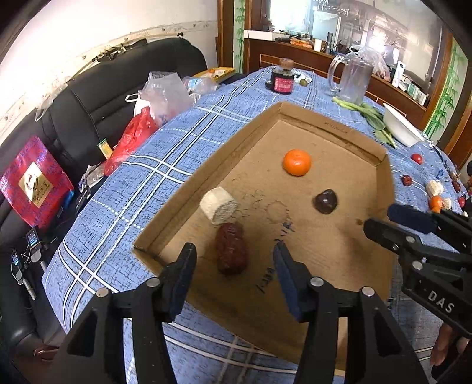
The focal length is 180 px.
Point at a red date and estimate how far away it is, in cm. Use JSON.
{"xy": [232, 250], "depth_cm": 13.4}
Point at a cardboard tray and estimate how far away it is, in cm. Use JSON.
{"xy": [246, 303], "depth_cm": 13.1}
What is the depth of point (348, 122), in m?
0.317
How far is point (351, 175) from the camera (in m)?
0.220
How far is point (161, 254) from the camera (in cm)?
15.6
